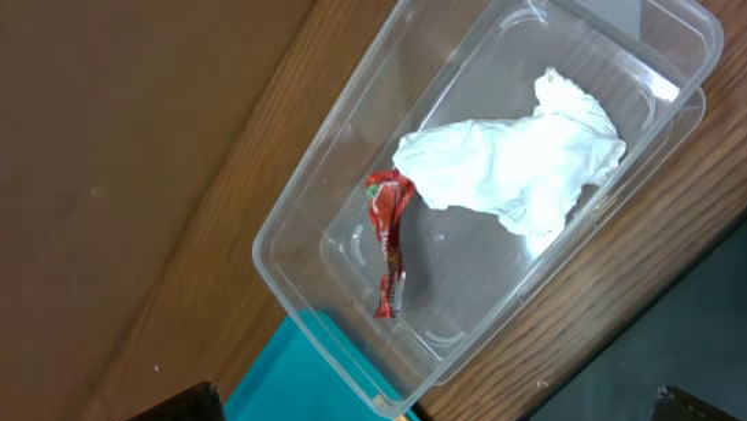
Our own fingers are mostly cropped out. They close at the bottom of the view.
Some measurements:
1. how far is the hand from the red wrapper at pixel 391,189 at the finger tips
12.4 in.
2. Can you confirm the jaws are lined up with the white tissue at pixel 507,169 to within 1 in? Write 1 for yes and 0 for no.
0
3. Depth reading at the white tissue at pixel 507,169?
13.3 in.
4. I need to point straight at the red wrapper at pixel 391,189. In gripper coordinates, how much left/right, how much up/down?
Left: 1.6 in and down: 1.9 in.
